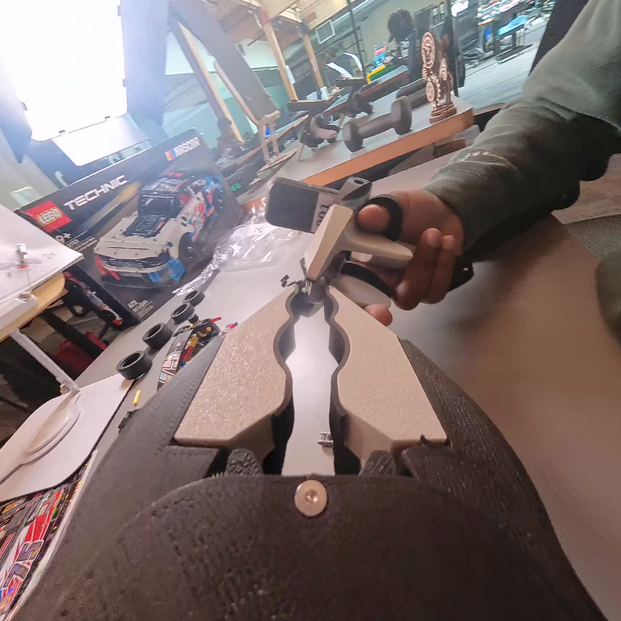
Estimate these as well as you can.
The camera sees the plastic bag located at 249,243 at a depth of 24.4 in.
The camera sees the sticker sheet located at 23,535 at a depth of 10.6 in.
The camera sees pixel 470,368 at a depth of 8.3 in.
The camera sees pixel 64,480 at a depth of 12.0 in.
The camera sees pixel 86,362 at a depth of 72.7 in.
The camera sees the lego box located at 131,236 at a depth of 21.8 in.
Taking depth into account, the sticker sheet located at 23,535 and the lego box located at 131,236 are 18.7 in apart.
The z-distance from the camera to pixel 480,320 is 9.4 in.
